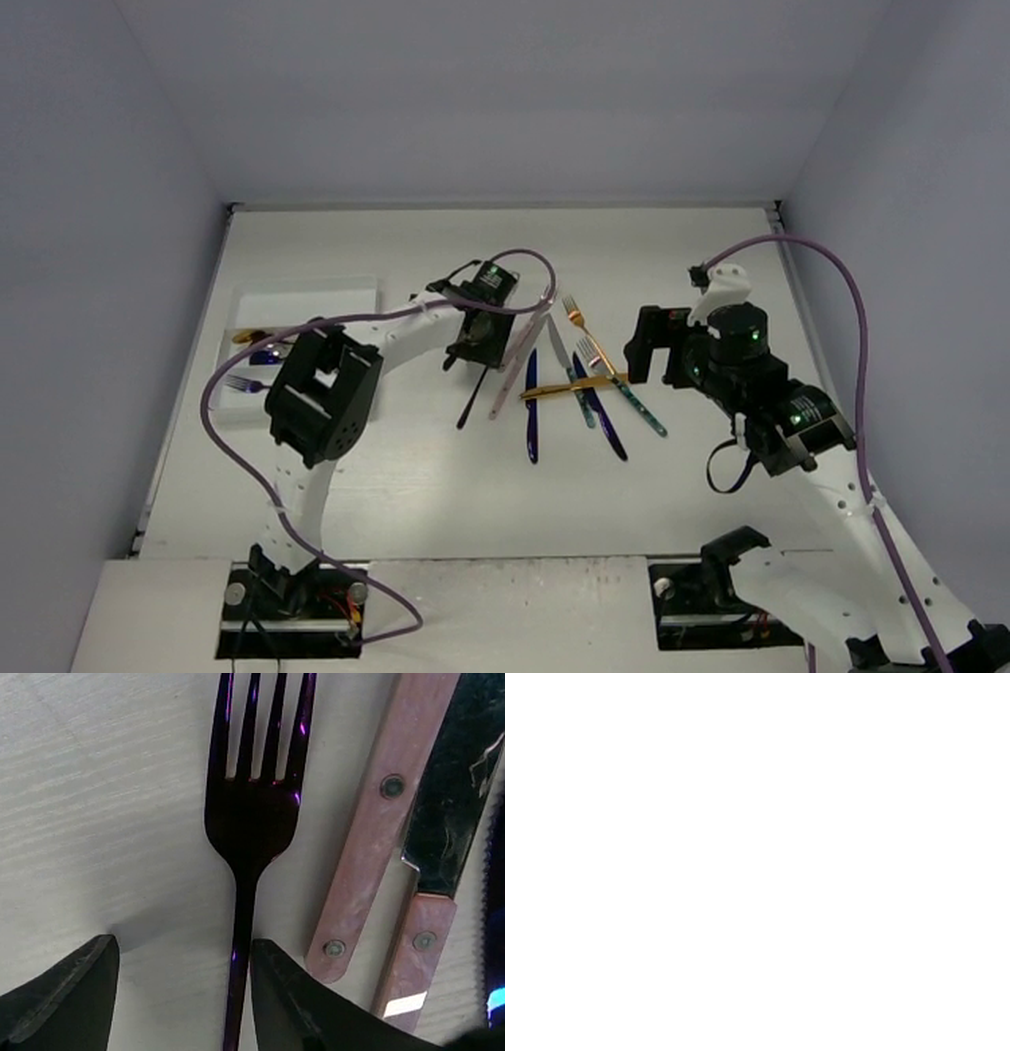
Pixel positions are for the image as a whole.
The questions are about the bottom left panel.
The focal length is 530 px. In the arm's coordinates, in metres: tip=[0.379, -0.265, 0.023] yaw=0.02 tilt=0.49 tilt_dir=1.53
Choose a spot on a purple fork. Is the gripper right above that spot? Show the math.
Purple fork: at (259, 813)
Going straight down, the gripper lands at: (183, 949)
Offset right in the image: about 0.019 m
Offset up in the image: about 0.041 m
Image right, in the arm's axes = (cos(yaw), sin(yaw)) = (cos(0.02), sin(0.02)) = (1.000, 0.020)
Image up, in the arm's axes = (-sin(yaw), cos(yaw)) = (-0.020, 1.000)
Move = offset right * image right + offset up * image up = 0.019 * (1.000, 0.020) + 0.041 * (-0.020, 1.000) = (0.018, 0.041) m
Goal = tip + move = (0.379, -0.265) + (0.018, 0.041) = (0.397, -0.224) m
Distance to move = sqrt(0.018^2 + 0.041^2) = 0.045 m
Lined up (within 0.02 m)? 0.045 >= 0.02, so no
